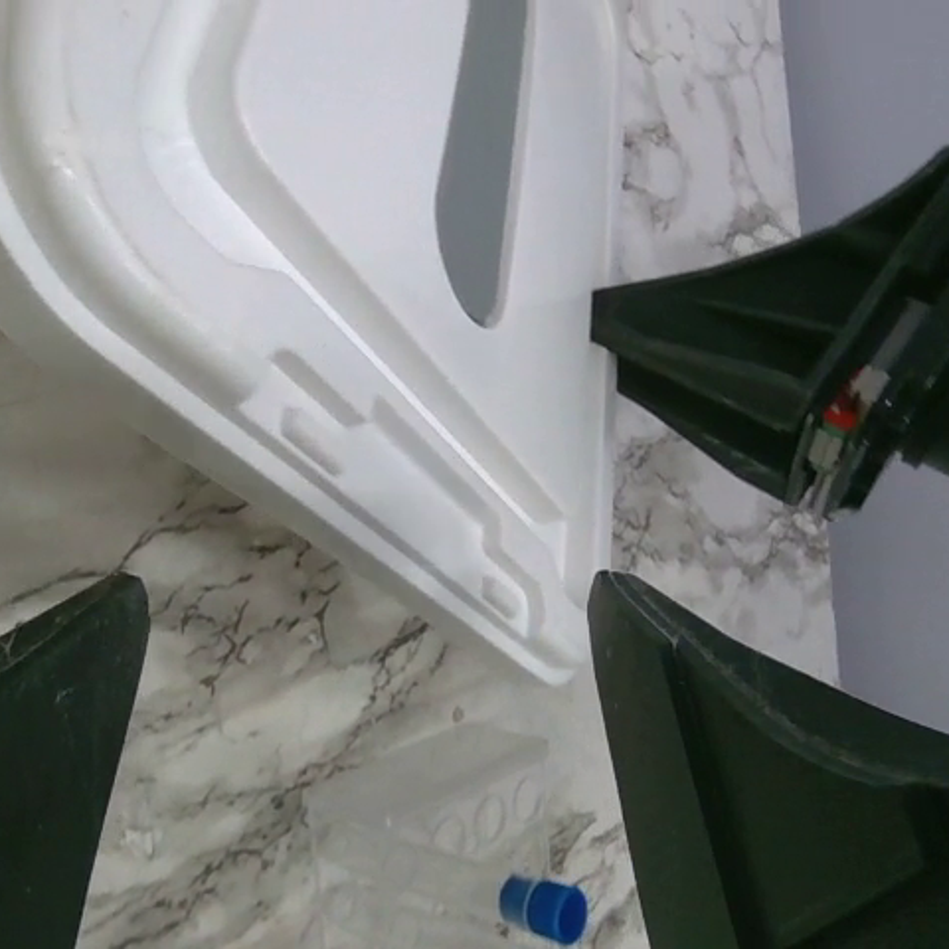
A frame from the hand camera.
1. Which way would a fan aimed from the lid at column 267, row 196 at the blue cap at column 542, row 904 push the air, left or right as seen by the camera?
right
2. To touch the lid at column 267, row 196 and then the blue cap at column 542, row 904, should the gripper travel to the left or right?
right
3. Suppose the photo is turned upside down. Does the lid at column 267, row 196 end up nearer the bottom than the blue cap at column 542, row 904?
yes
